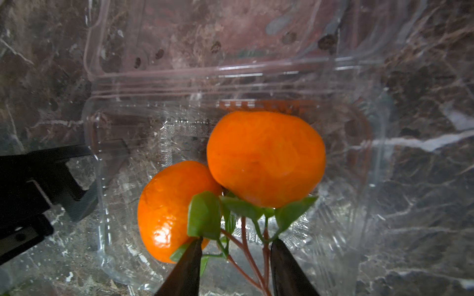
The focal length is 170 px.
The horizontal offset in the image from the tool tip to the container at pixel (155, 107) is 8 centimeters left.
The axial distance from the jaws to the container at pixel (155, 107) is 10 centimeters.
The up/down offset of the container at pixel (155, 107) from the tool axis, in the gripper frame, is 5 centimeters up.
